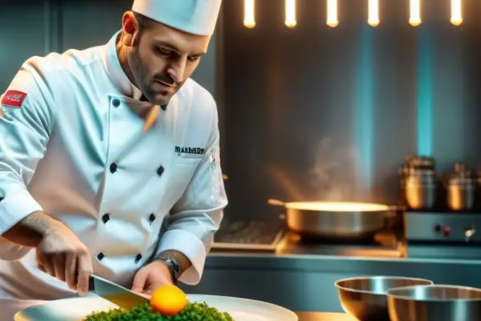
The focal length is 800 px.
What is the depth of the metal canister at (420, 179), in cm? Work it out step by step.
Endpoints: (416, 155), (420, 210)
True span ≈ 23.9 cm
Span in pixels = √((420 − 416)² + (210 − 155)²) = 55 px
Distance from the camera = focal length × true span / span in pixels = 800 × 23.9 / 55 = 347.6 cm
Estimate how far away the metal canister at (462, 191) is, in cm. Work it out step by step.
Endpoints: (460, 177), (460, 211)
True span ≈ 14.0 cm
Span in pixels = 211 − 177 = 34 px
Distance from the camera = focal length × true span / span in pixels = 800 × 14.0 / 34 = 329.4 cm
